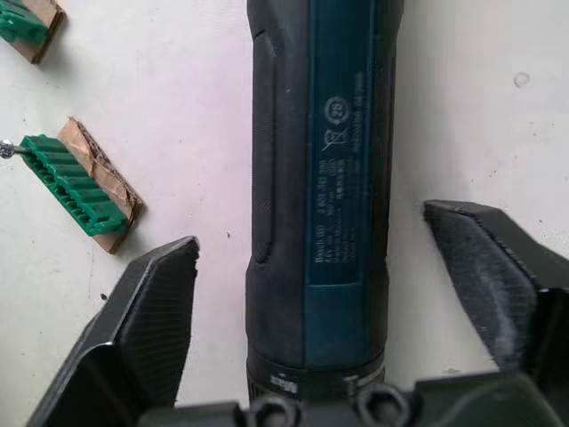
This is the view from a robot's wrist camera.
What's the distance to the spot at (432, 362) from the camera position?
about 10 cm
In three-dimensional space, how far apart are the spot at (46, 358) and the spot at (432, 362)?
about 15 cm
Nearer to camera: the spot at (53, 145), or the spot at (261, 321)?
the spot at (261, 321)
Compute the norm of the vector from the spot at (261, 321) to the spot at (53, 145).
about 10 cm
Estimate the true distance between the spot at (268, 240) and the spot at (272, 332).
about 2 cm
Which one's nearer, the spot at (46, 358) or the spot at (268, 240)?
the spot at (268, 240)
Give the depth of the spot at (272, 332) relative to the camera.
about 9 cm
